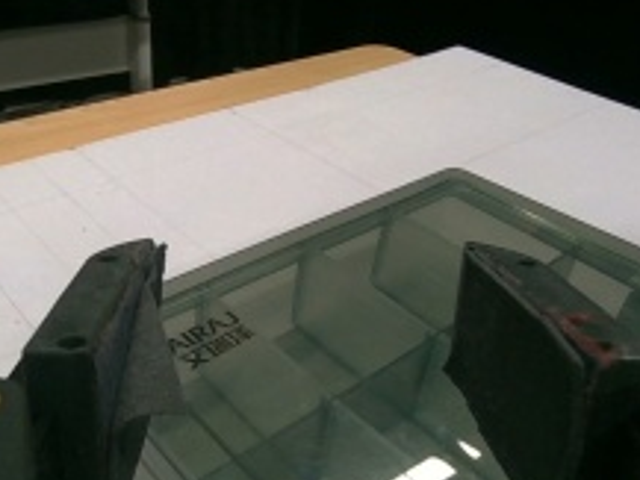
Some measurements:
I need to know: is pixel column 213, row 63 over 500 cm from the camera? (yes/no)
no
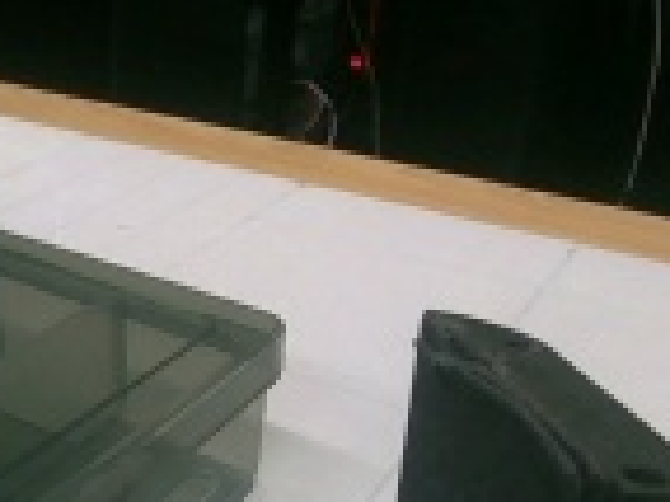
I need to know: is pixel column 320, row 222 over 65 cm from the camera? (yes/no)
no
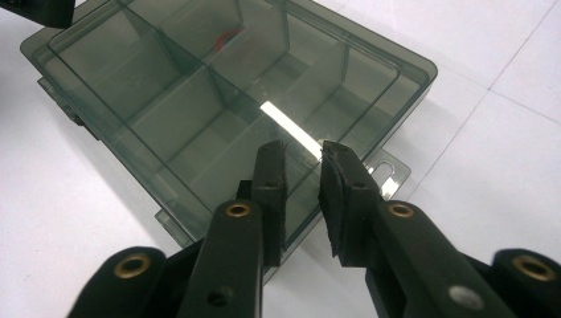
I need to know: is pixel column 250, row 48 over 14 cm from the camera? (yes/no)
yes
